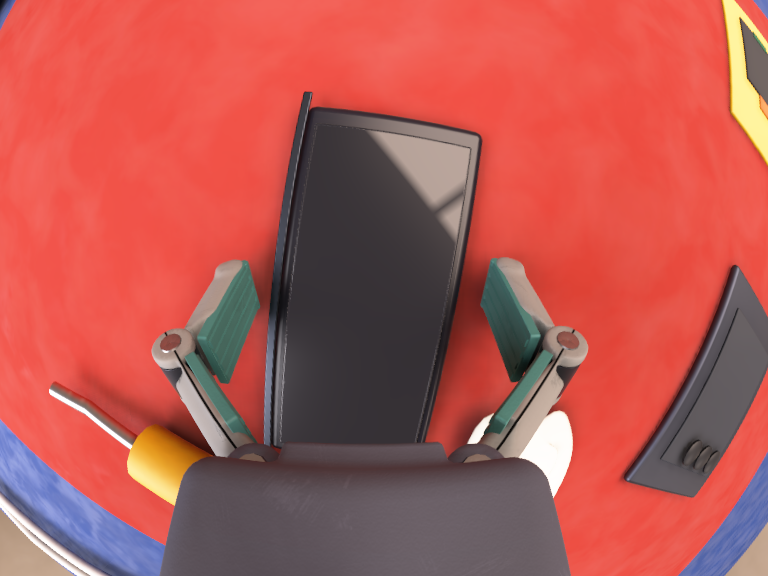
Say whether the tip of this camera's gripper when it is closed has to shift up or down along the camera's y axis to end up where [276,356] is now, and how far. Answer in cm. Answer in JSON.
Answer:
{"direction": "down", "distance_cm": 3.2}

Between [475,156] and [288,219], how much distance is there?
3.16 inches

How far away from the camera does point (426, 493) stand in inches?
1.87

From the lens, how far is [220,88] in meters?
0.127

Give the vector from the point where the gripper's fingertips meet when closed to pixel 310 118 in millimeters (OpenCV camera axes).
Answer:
(-24, -67, -12)

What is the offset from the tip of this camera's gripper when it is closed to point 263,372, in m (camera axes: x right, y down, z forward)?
(-0.051, 0.042, 0.012)

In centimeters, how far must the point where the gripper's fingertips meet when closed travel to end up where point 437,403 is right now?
6.7

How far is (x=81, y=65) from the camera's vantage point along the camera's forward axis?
11.7cm

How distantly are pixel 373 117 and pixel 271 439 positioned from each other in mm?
151

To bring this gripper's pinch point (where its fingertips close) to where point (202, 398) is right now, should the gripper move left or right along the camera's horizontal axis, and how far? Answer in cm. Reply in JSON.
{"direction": "left", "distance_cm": 4.1}

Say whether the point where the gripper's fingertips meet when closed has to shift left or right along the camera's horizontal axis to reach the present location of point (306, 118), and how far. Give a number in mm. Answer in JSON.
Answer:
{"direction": "left", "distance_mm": 25}

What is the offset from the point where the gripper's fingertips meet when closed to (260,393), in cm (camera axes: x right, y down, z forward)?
(-5.4, 5.4, 1.4)

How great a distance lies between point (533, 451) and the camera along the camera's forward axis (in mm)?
146

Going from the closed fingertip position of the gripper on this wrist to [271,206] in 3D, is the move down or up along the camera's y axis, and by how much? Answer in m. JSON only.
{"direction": "up", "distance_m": 0.032}

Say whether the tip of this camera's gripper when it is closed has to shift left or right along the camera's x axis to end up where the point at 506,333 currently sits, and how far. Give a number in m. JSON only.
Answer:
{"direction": "right", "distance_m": 0.050}

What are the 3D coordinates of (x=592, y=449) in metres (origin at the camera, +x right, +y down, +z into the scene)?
(0.126, 0.098, 0.161)

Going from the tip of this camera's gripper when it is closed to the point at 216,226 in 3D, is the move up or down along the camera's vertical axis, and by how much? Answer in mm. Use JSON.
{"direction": "up", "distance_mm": 25}

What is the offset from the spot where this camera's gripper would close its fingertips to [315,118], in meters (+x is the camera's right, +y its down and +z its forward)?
(-0.022, -0.066, -0.012)

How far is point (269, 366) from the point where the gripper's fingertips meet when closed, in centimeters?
5.7
